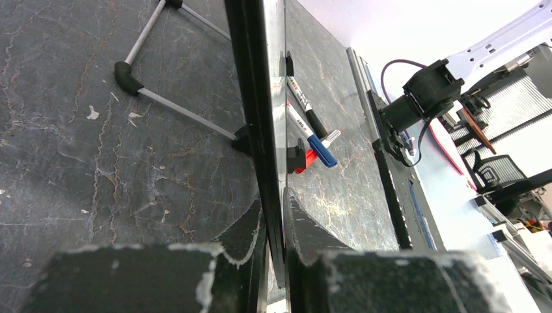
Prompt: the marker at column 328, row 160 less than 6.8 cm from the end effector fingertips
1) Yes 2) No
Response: 2)

